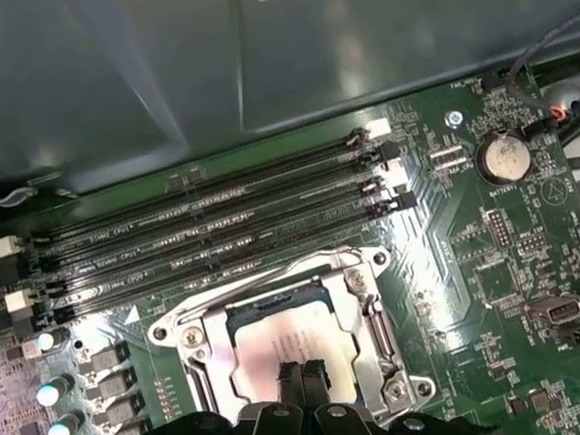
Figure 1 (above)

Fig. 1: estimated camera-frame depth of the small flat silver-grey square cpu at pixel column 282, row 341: 17.3 cm
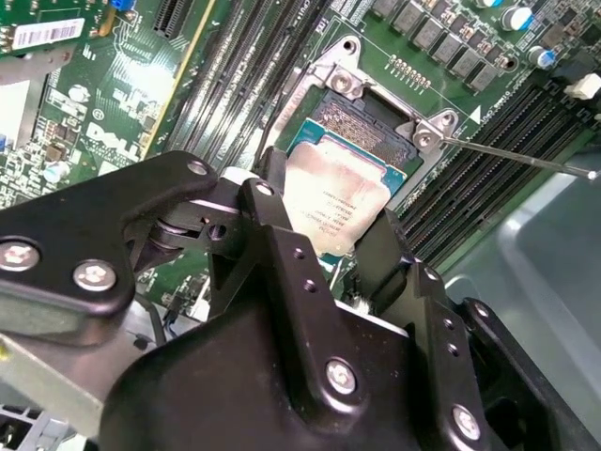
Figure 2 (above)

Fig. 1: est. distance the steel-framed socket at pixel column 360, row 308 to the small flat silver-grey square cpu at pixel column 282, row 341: 3.4 cm
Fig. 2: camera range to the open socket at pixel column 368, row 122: 17.0 cm
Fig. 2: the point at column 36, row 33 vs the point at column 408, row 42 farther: The point at column 408, row 42
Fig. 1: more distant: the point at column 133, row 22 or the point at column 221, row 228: The point at column 221, row 228
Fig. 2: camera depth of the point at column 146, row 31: 15.6 cm
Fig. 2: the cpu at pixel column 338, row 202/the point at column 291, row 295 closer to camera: The point at column 291, row 295
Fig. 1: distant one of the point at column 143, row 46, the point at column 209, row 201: The point at column 209, row 201
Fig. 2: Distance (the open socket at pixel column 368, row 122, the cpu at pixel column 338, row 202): 4.8 cm
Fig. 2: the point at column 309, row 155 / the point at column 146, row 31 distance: 9.0 cm
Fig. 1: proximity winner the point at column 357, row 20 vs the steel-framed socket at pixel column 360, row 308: The point at column 357, row 20
